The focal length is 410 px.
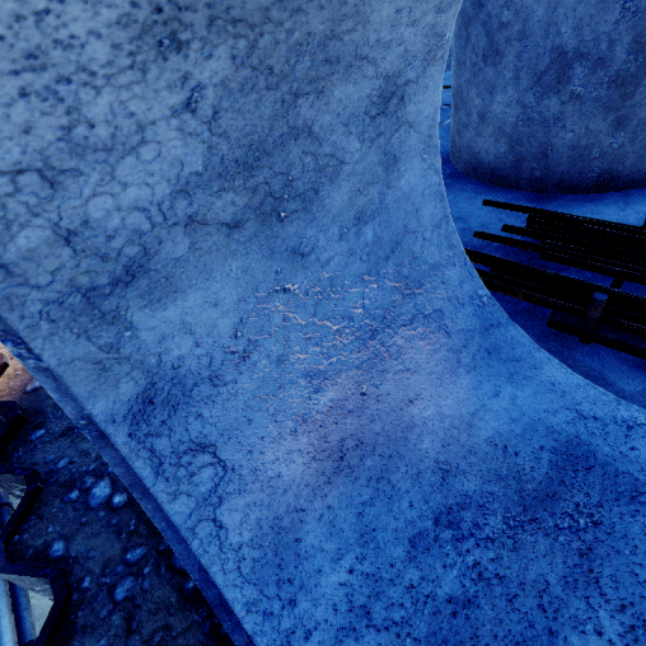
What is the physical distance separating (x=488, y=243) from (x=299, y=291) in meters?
1.53

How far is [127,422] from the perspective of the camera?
0.96 m

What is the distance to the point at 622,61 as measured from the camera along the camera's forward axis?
2.01 m

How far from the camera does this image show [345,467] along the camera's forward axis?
113 cm

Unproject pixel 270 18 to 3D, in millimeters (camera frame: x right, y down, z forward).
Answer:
(-91, -534, 728)

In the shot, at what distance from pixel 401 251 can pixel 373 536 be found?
0.84m

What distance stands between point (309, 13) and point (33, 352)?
86cm

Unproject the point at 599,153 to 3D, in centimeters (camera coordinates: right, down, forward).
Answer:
(160, -98, 229)

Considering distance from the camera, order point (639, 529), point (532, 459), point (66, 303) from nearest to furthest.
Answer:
point (66, 303), point (639, 529), point (532, 459)

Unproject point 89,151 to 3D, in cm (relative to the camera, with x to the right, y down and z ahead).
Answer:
(-39, -28, 70)

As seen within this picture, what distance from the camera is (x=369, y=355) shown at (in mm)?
1247

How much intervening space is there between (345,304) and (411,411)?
1.27ft

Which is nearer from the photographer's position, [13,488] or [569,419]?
[569,419]

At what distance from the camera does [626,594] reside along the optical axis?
0.86 meters

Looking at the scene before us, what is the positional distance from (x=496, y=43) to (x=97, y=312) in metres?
2.57

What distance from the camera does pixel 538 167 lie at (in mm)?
2483

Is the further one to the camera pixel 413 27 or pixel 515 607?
pixel 413 27

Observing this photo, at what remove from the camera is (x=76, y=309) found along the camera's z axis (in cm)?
84

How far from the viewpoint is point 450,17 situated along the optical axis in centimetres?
104

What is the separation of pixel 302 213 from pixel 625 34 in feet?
6.80

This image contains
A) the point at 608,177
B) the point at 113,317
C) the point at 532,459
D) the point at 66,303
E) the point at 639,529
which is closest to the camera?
the point at 66,303

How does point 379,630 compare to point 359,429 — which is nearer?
point 379,630

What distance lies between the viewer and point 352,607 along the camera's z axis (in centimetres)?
96
